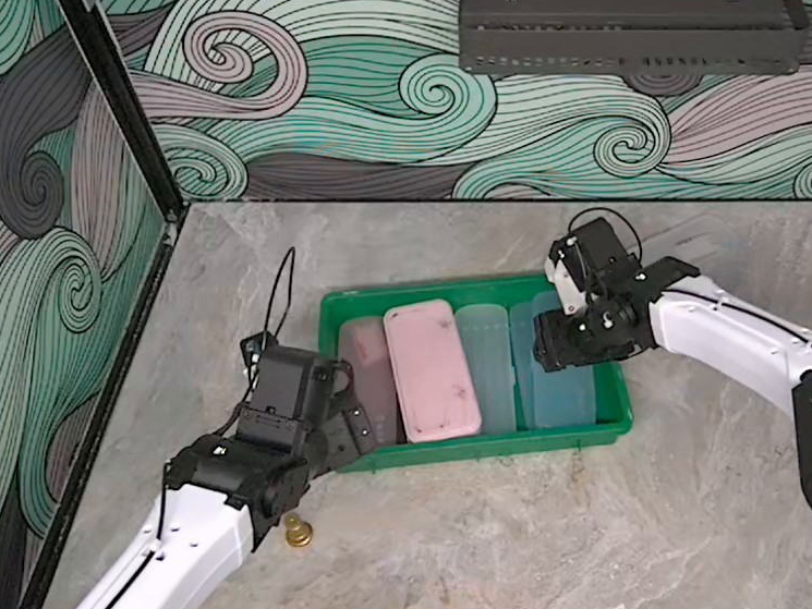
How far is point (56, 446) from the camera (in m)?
0.972
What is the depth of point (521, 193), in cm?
126.5
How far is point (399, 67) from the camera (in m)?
1.100
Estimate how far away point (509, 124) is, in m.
1.175
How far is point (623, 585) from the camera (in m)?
0.864
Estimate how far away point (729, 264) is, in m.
1.154
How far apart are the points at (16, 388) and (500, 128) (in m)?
0.701
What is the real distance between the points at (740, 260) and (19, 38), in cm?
96.6
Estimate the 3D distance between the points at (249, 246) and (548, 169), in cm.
46.8
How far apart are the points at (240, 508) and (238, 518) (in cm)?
0.7
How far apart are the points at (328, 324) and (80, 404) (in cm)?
33.8
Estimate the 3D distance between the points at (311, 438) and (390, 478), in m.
0.265
